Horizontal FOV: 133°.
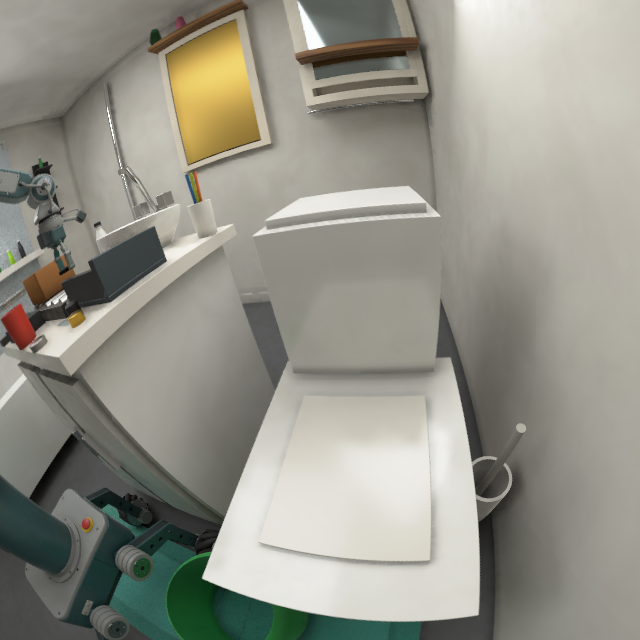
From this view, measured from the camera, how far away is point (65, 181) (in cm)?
177.5

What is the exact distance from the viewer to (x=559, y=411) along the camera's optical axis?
1.299ft

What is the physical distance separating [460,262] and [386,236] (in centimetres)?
96.1

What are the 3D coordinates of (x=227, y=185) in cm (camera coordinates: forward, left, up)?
(179.1, 68.4, 99.4)

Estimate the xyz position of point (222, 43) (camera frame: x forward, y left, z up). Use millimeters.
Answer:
(1121, 673, 1908)

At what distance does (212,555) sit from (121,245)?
2.018 feet

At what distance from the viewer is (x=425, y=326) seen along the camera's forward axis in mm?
542

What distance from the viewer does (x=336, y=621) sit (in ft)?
1.47

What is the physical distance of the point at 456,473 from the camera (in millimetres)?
387

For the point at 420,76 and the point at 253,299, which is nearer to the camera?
the point at 420,76

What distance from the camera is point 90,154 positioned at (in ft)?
5.62

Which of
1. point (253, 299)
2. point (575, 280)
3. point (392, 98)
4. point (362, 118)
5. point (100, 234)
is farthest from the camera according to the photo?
point (253, 299)

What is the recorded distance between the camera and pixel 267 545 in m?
0.34

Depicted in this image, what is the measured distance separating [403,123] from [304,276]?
4.944 ft

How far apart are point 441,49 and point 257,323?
6.579 ft

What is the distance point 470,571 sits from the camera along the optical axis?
23.7cm

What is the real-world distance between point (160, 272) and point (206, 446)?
498 mm

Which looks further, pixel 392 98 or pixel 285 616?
pixel 392 98

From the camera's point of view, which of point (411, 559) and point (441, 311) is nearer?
point (411, 559)

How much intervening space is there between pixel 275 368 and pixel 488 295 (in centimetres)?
114.4

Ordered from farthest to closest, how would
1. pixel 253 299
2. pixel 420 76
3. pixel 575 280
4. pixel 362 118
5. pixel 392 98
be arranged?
pixel 253 299, pixel 362 118, pixel 392 98, pixel 420 76, pixel 575 280

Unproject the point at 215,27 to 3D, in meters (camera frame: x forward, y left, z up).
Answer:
(1.027, 0.729, 2.040)

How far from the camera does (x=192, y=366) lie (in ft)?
2.23
